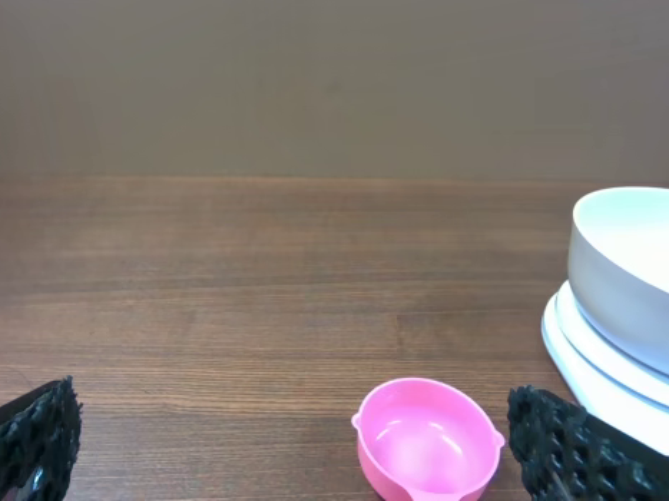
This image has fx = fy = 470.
Operator: how much to nudge the hand left or right for the white bowl seen at (666, 244)
Report lengths in cm. Tell me briefly.
Robot: 27.5 cm to the right, roughly.
Operator: How far are the fingers' ends from the scale seen at (618, 388) in cm? Tell me briefly.
Robot: About 27.7 cm from the scale seen at (618, 388).
Operator: Along the line the hand is pointing, how far ahead of the fingertips does the white bowl seen at (666, 244) lie in cm? Tell me briefly.
Robot: Looks like 24.5 cm.
Operator: If the end effector travels 30 cm straight along where it's pointed, does it stop short of the pink scoop seen at (430, 438)? True or false?
Robot: False
Operator: how far is the pink scoop seen at (430, 438) off the gripper centerline, left or right in cm? Tell me briefly.
Robot: Roughly 7.2 cm to the right for the pink scoop seen at (430, 438).
Operator: To have my jaws aim straight at the pink scoop seen at (430, 438), which way in my camera view: up or down? Tell me briefly.
Robot: Down from the camera's view.
